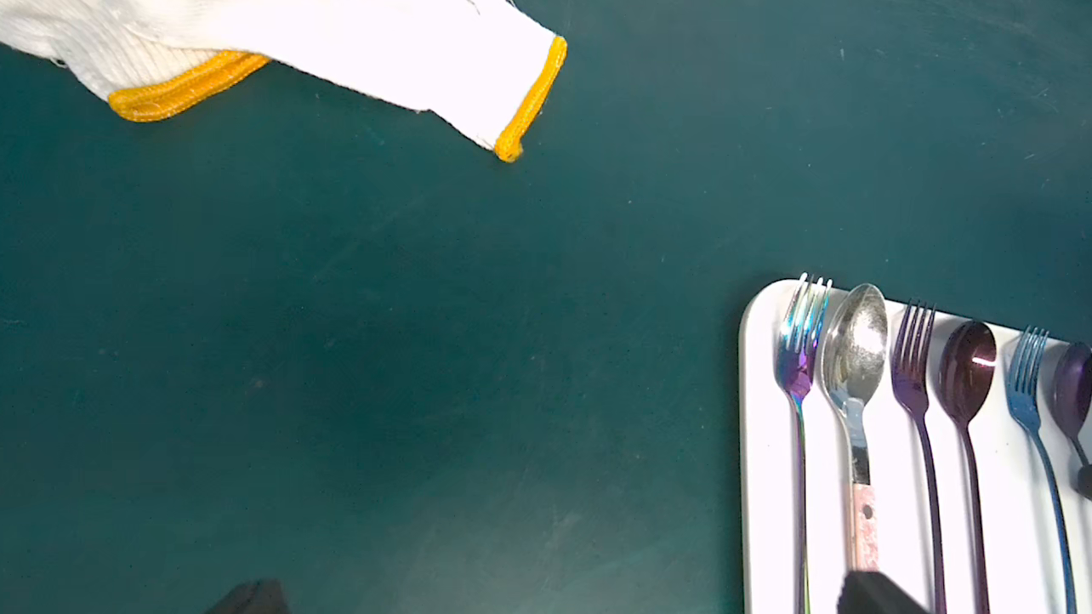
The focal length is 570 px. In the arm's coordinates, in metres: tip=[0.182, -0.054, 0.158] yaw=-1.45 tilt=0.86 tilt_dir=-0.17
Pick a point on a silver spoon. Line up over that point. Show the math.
Silver spoon: at (855, 336)
Spot straight below the gripper: (447, 503)
Error right in the picture ≈ 0.193 m
Error up in the picture ≈ 0.069 m
Picture right, in the arm's axes = (cos(yaw), sin(yaw)) = (cos(-1.45), sin(-1.45)) = (0.121, -0.993)
Picture up, in the arm's axes = (-sin(yaw), cos(yaw)) = (0.993, 0.121)
Move = error right · picture right + error up · picture up = 0.193 · (0.121, -0.993) + 0.069 · (0.993, 0.121) = (0.092, -0.183) m
Goal = tip + move = (0.182, -0.054) + (0.092, -0.183) = (0.274, -0.237) m
Distance to move = √(0.092² + (-0.183)²) = 0.205 m
Lined up already (within 0.02 m)? 0.205 ≥ 0.02, so no
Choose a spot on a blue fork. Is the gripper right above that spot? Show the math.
Blue fork: at (1031, 347)
Spot straight below the gripper: (447, 503)
Error right in the picture ≈ 0.345 m
Error up in the picture ≈ 0.076 m
Picture right, in the arm's axes = (cos(yaw), sin(yaw)) = (cos(-1.45), sin(-1.45)) = (0.121, -0.993)
Picture up, in the arm's axes = (-sin(yaw), cos(yaw)) = (0.993, 0.121)
Move = error right · picture right + error up · picture up = 0.345 · (0.121, -0.993) + 0.076 · (0.993, 0.121) = (0.117, -0.333) m
Goal = tip + move = (0.182, -0.054) + (0.117, -0.333) = (0.299, -0.387) m
Distance to move = √(0.117² + (-0.333)²) = 0.353 m
Lined up (within 0.02 m)? 0.353 ≥ 0.02, so no
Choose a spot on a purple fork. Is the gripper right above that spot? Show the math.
Purple fork: at (912, 343)
Spot straight below the gripper: (447, 503)
Error right in the picture ≈ 0.246 m
Error up in the picture ≈ 0.072 m
Picture right, in the arm's axes = (cos(yaw), sin(yaw)) = (cos(-1.45), sin(-1.45)) = (0.121, -0.993)
Picture up, in the arm's axes = (-sin(yaw), cos(yaw)) = (0.993, 0.121)
Move = error right · picture right + error up · picture up = 0.246 · (0.121, -0.993) + 0.072 · (0.993, 0.121) = (0.101, -0.236) m
Goal = tip + move = (0.182, -0.054) + (0.101, -0.236) = (0.283, -0.290) m
Distance to move = √(0.101² + (-0.236)²) = 0.257 m
Lined up (within 0.02 m)? 0.257 ≥ 0.02, so no
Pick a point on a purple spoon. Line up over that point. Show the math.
Purple spoon: at (1077, 372)
Spot straight below the gripper: (447, 503)
Error right in the picture ≈ 0.378 m
Error up in the picture ≈ 0.063 m
Picture right, in the arm's axes = (cos(yaw), sin(yaw)) = (cos(-1.45), sin(-1.45)) = (0.121, -0.993)
Picture up, in the arm's axes = (-sin(yaw), cos(yaw)) = (0.993, 0.121)
Move = error right · picture right + error up · picture up = 0.378 · (0.121, -0.993) + 0.063 · (0.993, 0.121) = (0.108, -0.368) m
Goal = tip + move = (0.182, -0.054) + (0.108, -0.368) = (0.290, -0.422) m
Distance to move = √(0.108² + (-0.368)²) = 0.384 m
Lined up already (within 0.02 m)? 0.384 ≥ 0.02, so no
